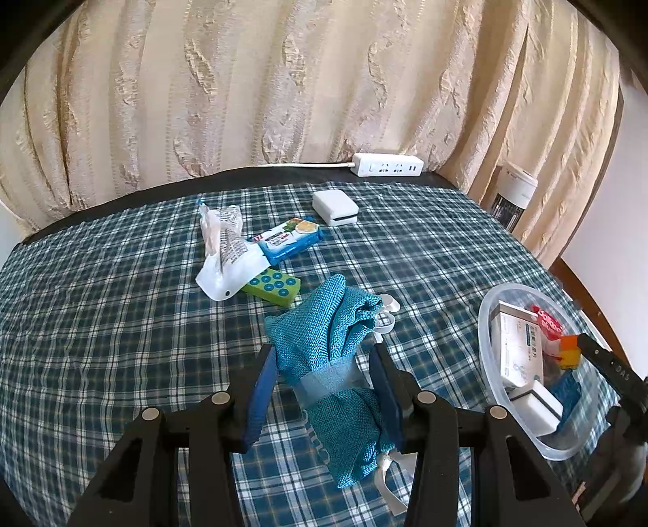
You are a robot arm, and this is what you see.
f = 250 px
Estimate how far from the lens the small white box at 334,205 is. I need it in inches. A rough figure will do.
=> 13 inches.
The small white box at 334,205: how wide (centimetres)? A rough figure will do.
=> 6 centimetres.
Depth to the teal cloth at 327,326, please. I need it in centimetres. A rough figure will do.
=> 12 centimetres.
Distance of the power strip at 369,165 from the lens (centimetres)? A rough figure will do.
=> 48 centimetres.
